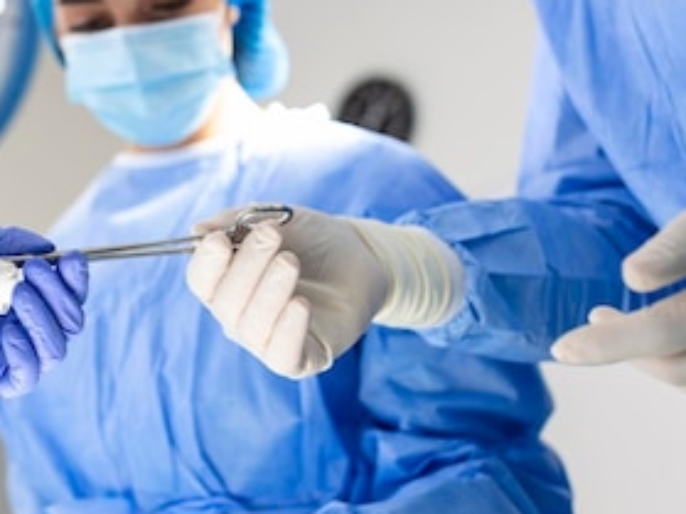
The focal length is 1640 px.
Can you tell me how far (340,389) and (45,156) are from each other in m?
2.03

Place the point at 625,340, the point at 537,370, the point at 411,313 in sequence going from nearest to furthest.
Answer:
the point at 625,340 < the point at 411,313 < the point at 537,370

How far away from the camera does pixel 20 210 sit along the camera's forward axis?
341 cm

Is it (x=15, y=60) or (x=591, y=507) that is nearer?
(x=15, y=60)

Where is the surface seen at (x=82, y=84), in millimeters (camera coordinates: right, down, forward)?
(-270, -178, 1685)

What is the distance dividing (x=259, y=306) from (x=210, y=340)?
0.41 meters

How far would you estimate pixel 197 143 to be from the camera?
1.79 metres

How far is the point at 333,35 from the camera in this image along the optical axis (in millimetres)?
3416

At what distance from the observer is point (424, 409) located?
5.03ft

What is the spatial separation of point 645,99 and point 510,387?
0.97ft

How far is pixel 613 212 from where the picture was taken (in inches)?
60.3

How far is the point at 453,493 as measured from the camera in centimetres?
145

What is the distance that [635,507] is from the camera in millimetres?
2876

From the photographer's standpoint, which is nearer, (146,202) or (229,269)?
(229,269)

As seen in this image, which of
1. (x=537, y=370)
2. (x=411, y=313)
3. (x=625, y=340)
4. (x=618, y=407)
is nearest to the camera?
(x=625, y=340)

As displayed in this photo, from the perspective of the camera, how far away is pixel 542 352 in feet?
4.77

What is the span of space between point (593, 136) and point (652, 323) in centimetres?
56

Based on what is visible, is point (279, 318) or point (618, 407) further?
point (618, 407)

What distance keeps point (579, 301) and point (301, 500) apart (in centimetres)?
34

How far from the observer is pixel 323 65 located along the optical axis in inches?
135

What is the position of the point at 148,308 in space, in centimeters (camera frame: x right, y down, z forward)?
(-20, 5, 165)

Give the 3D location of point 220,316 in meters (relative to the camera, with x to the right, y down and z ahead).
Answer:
(-0.09, 0.04, 1.24)

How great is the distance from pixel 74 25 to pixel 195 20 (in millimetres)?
127
